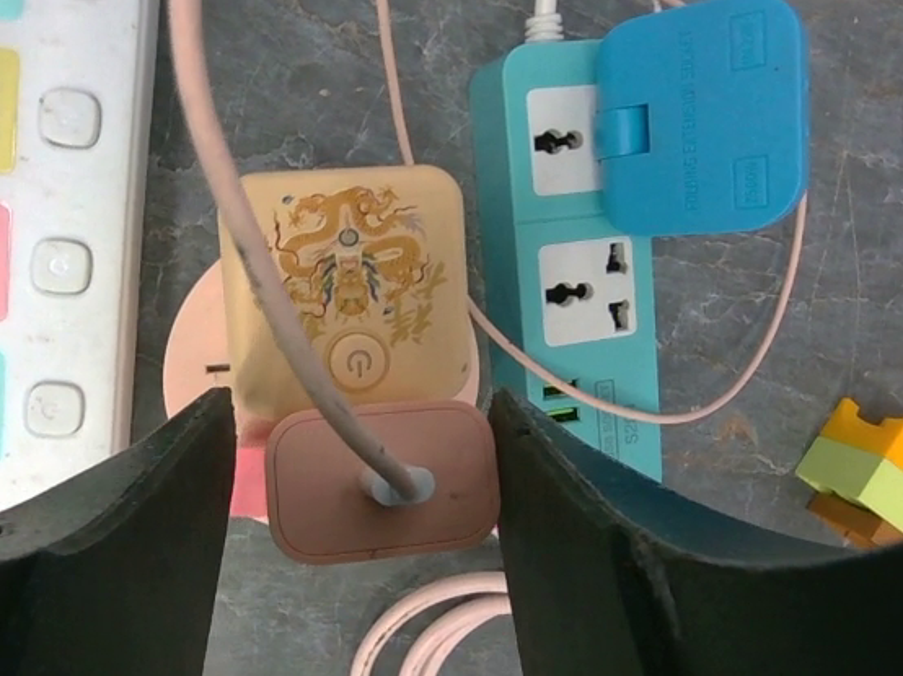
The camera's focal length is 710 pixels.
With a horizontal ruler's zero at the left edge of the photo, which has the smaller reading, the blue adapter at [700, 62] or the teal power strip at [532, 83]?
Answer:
The teal power strip.
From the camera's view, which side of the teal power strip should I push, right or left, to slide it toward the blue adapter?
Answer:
Left.
